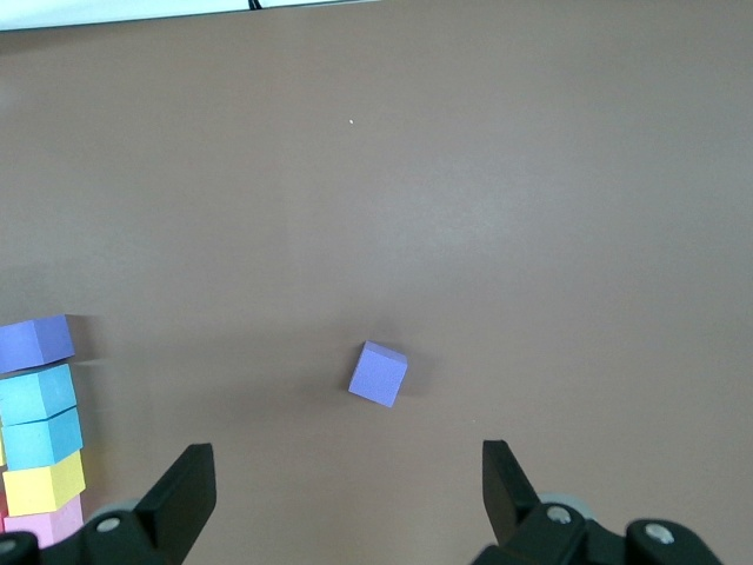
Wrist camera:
Right or left: which way to slide the gripper toward the loose purple block?
=> Right.
The loose purple block is how far from the camera? Give it in inches. Round it.
=> About 23 inches.
